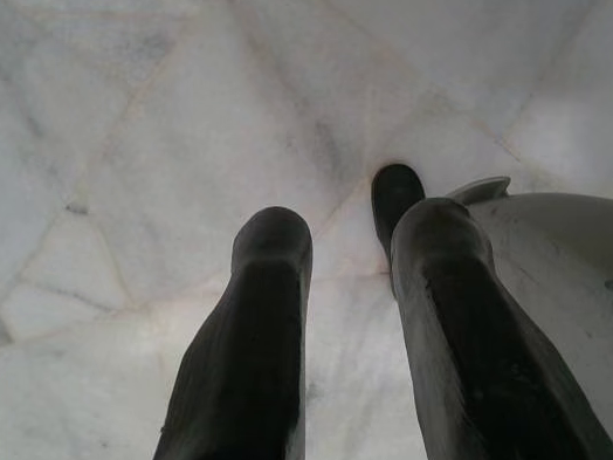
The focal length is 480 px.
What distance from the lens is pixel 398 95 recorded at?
0.57 meters

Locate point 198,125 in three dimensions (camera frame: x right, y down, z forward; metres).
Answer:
(-0.138, -0.133, 0.605)

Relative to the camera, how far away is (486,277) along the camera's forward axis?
7.2 cm

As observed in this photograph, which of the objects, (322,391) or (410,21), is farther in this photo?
(322,391)

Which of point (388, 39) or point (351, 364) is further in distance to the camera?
point (351, 364)

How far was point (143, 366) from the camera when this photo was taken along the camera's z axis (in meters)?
0.68

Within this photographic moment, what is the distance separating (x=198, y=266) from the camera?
640 millimetres

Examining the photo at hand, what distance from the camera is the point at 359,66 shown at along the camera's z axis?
1.877 feet

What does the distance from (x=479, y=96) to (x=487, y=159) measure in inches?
3.06

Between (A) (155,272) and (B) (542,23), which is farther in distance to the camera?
(A) (155,272)

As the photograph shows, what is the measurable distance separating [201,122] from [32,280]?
1.088 feet

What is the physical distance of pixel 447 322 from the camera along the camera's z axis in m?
0.07

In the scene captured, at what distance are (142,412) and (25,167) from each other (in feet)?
1.24

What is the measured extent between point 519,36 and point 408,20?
134mm

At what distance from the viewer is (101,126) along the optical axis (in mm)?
620

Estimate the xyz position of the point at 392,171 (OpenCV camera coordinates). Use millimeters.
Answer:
(106, -72, 584)

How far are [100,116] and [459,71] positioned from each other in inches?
18.07

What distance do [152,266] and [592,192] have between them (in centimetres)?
57.4

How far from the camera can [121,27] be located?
59.5 centimetres

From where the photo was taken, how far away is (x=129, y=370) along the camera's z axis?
683 mm

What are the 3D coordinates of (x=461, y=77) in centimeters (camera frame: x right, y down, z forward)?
(18.8, -18.4, 56.4)
